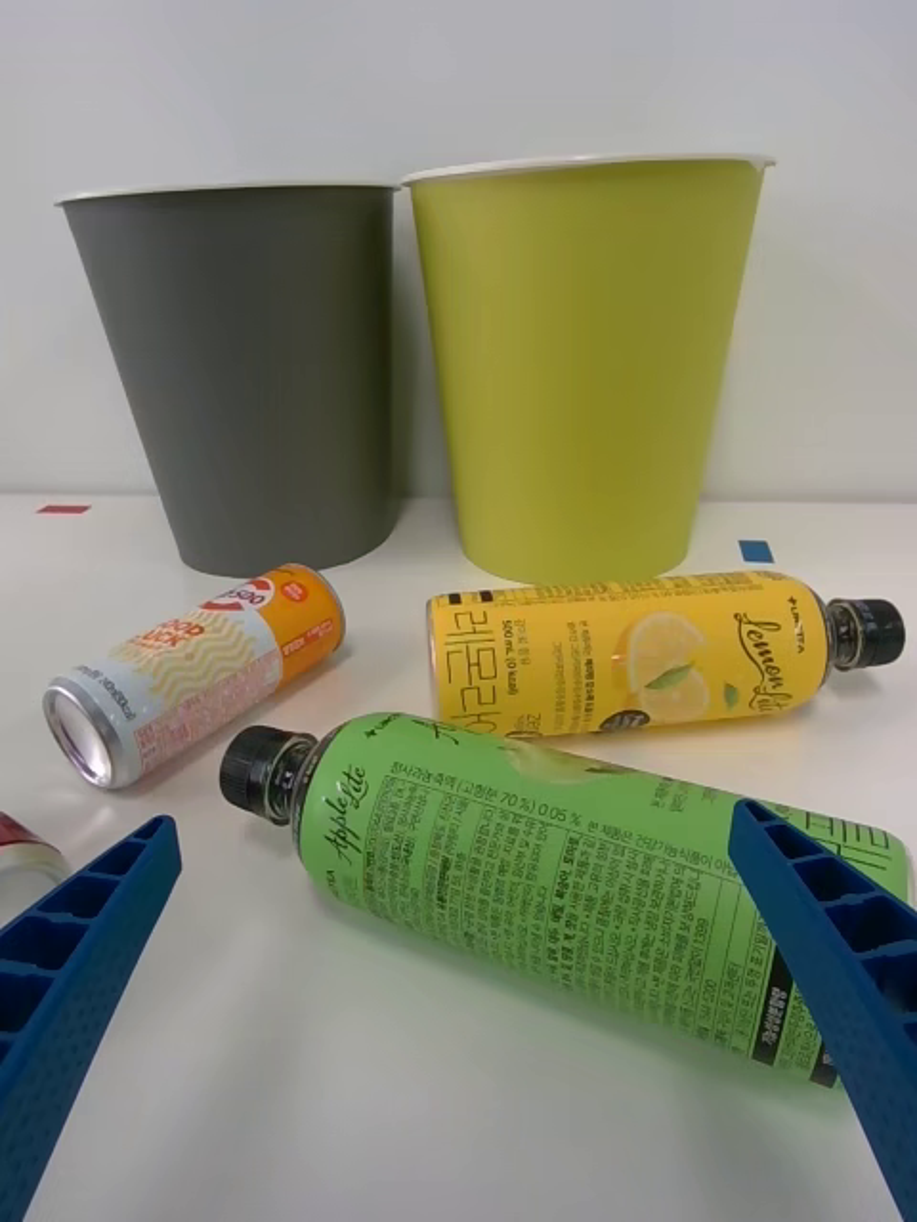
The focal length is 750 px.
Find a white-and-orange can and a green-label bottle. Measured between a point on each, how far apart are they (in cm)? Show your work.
White-and-orange can: pixel (191, 669), depth ≈ 31.3 cm
Green-label bottle: pixel (553, 860), depth ≈ 19.3 cm
Gap in the image plane ≈ 14.1 cm
Depth gap = 31.3 - 19.3 = 12.0 cm
Total distance = sqrt(gap in the image plane^2 + depth gap^2) = sqrt(14.1^2 + 12.0^2) = 18.5 cm
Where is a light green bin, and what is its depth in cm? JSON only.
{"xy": [585, 361], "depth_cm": 39.3}
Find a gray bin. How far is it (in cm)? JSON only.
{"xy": [239, 375], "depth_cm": 43.2}
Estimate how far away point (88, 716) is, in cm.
28.6
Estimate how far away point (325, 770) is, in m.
0.23
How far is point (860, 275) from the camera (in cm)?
51.1
